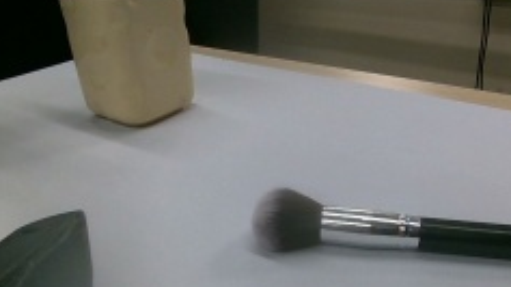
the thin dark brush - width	34 mm.
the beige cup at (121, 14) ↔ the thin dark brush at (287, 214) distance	224 mm.
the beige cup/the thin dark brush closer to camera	The thin dark brush.
